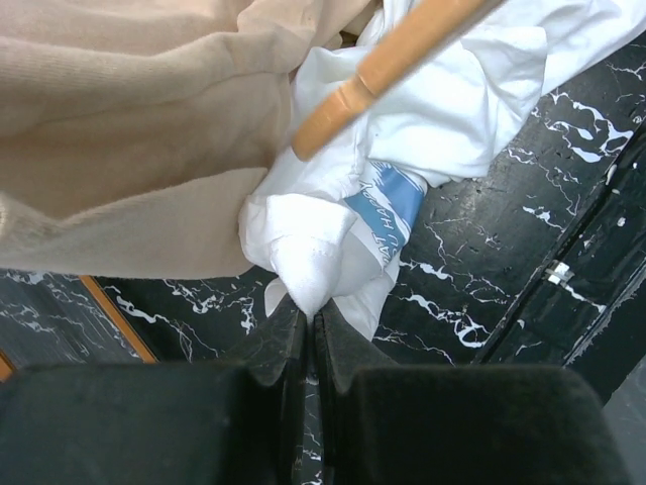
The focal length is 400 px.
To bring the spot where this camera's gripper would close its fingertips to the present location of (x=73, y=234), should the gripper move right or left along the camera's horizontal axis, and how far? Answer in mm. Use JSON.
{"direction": "left", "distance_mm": 49}

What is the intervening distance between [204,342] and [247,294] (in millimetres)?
79

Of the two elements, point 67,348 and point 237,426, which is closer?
point 237,426

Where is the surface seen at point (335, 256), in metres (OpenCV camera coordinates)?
(0.006, 0.004, 0.127)

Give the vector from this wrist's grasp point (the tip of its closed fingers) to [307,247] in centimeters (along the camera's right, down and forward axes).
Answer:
(-0.1, -1.8, -2.6)

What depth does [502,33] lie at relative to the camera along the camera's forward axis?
301mm

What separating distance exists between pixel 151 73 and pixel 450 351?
15.16 inches

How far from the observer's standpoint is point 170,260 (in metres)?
0.145

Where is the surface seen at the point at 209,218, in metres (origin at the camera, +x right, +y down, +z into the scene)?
(-0.042, -0.010, 0.158)

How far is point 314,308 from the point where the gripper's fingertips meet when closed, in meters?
0.029

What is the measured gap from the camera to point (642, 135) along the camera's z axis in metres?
0.347

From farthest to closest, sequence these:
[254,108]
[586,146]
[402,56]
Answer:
1. [586,146]
2. [254,108]
3. [402,56]

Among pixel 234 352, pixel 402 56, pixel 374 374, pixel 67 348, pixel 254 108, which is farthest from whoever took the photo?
pixel 67 348

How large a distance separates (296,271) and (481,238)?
12.17 inches

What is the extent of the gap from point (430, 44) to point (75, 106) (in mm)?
88

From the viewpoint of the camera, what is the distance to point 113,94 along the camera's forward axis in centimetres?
9.1

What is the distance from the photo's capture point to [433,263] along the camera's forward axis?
0.391 m

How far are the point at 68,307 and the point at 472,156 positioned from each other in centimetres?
46.7

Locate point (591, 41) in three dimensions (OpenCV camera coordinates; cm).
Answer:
(22.8, -16.8, 32.3)

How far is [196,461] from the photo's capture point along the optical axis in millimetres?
29

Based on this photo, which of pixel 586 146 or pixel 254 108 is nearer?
pixel 254 108

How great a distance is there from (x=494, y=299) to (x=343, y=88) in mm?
329

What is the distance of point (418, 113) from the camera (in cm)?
32.2

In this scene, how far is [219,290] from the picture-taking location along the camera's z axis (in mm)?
429

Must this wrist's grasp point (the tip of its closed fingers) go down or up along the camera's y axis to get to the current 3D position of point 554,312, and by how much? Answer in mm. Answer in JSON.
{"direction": "down", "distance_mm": 47}

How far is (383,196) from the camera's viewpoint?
349mm
